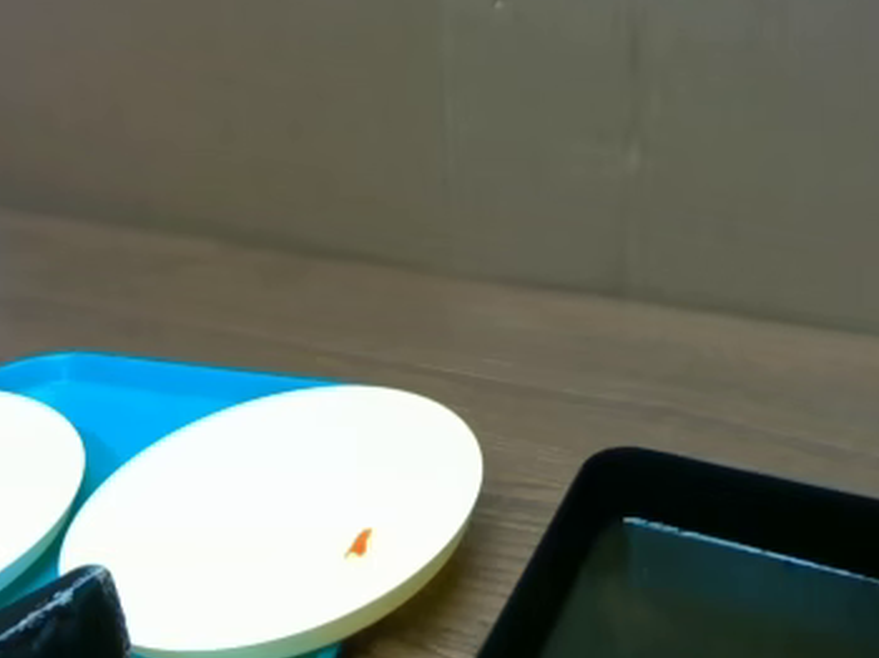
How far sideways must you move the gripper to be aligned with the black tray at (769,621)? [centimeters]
Close to 10.5 centimeters to the right.
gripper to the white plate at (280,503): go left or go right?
I'm going with left.
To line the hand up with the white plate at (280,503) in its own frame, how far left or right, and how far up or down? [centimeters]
It's 11.2 centimeters to the left and 17.3 centimeters down in the gripper's frame.
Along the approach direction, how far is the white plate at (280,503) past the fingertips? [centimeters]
Estimated 24.4 centimeters.
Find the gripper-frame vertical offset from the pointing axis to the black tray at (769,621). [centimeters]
The up/down move of the end effector in its own frame that lines it up with the black tray at (769,621) is 18.0 centimeters down.
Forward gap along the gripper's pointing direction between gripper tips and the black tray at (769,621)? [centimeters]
17.7 centimeters along the approach axis.
